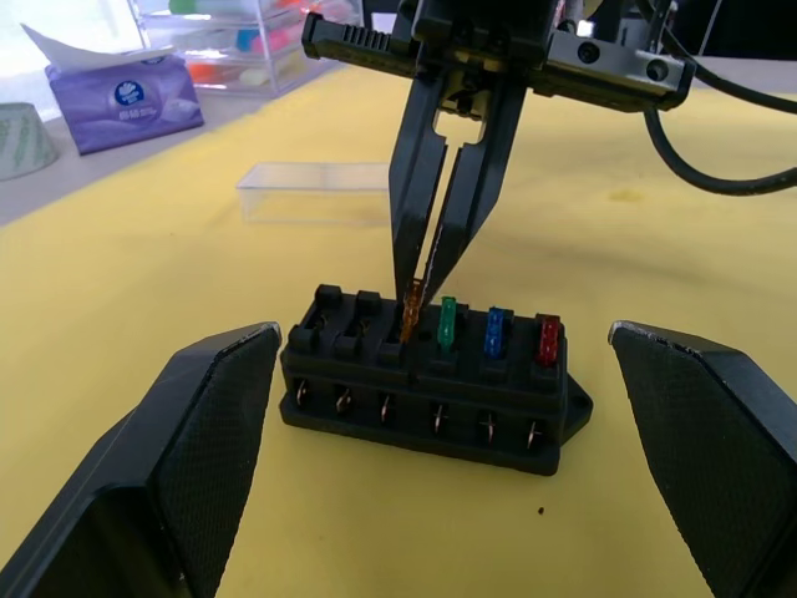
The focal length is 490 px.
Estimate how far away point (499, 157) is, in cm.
15.2
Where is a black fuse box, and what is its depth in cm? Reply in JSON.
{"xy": [507, 410], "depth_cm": 14.8}
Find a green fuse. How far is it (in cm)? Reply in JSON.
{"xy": [450, 304], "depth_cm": 16.2}
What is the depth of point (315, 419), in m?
0.167
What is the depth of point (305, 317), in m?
0.173
